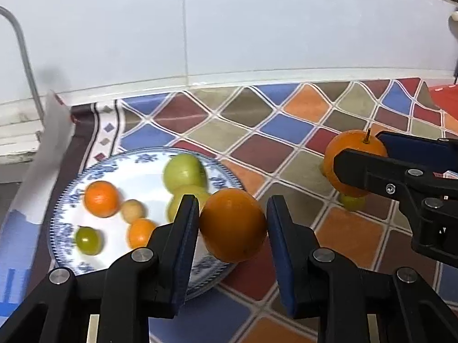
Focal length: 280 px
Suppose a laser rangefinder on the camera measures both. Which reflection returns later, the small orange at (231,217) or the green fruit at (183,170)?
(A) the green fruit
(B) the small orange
A
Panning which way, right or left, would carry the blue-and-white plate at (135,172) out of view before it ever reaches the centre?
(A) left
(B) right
B
